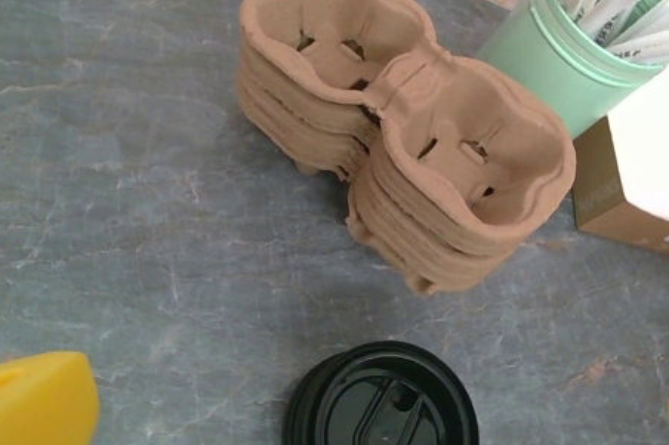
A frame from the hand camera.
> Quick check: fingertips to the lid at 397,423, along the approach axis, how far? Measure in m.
Estimated 0.144 m.
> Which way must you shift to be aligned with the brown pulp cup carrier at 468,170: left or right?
Hmm, right.
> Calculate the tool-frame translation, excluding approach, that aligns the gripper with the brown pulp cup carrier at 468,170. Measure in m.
Move 0.053 m right and 0.090 m down.
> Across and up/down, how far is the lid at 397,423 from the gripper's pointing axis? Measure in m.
Move the gripper 0.008 m right and 0.181 m down.
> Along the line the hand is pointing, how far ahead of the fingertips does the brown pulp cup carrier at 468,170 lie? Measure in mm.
Roughly 259 mm.
